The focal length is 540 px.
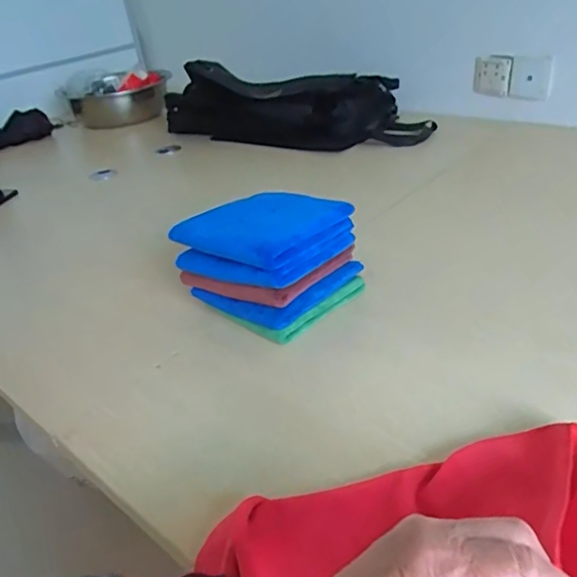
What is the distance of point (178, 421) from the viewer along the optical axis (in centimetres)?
59.9

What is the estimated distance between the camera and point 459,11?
1.337m

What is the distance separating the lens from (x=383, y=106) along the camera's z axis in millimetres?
1451

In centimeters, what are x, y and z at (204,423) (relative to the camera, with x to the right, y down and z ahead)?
(-9.3, 15.0, 59.8)

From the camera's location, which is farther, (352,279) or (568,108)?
(568,108)

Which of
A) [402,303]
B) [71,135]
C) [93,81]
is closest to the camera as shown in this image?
[402,303]

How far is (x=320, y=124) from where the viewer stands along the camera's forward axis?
4.651 ft

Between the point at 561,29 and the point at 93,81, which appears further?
the point at 93,81

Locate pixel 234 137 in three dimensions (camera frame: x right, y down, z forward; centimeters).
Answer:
(-16.1, -44.8, 160.0)

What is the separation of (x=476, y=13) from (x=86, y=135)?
4.388ft

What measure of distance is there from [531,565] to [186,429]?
0.427 m

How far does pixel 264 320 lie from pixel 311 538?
28.4cm

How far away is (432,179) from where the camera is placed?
3.589 feet

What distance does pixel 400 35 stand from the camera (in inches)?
54.37

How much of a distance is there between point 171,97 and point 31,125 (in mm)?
623

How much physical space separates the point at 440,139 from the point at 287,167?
1.237 ft

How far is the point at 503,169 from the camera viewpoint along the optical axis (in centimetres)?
95.2

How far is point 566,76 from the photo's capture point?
52.60 inches

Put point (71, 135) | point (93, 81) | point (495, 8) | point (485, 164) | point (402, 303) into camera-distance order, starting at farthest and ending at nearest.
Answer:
point (93, 81), point (71, 135), point (495, 8), point (485, 164), point (402, 303)

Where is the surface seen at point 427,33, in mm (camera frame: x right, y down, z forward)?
(356, -653, 1382)

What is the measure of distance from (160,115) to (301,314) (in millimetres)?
1413

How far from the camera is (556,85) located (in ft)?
4.341

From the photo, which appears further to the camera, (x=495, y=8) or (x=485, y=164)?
(x=495, y=8)
